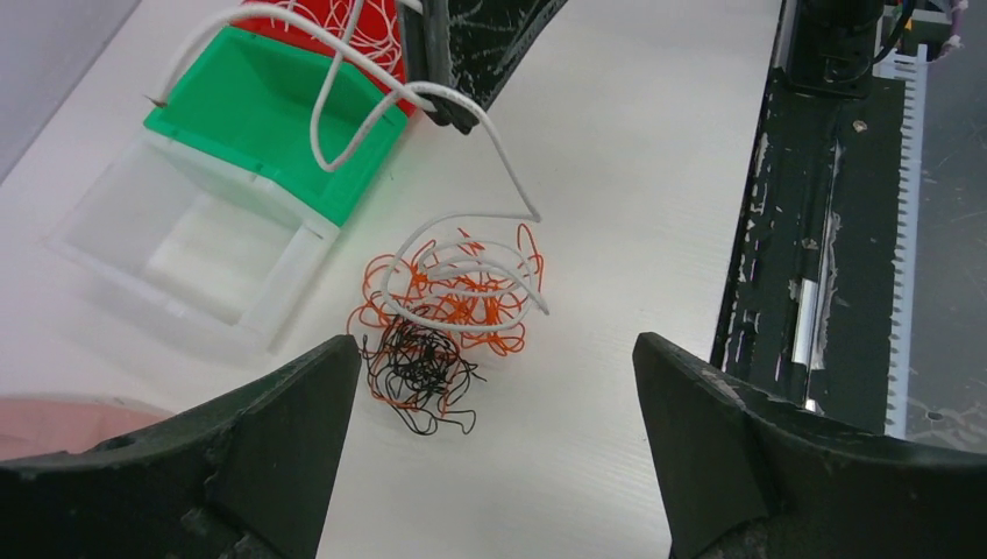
Query: How far are the fingers' ends from the pink cloth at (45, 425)?
Result: 41.8 cm
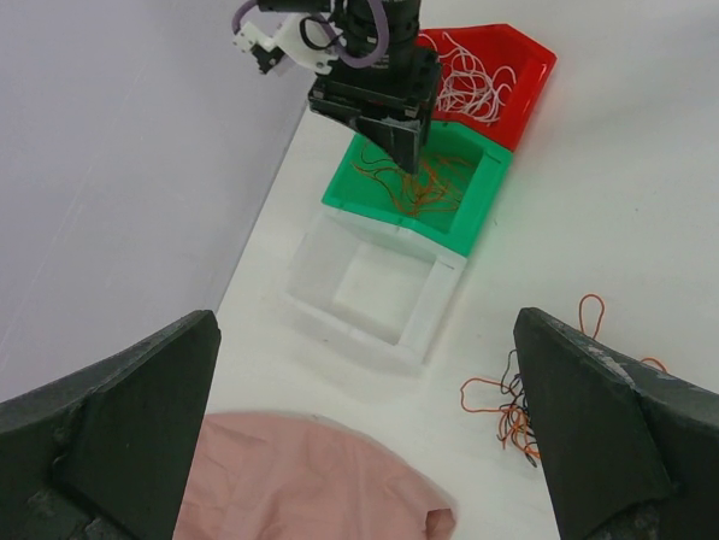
Query: How far are the fingers' ends from the pink cloth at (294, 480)?
Result: 44.1 cm
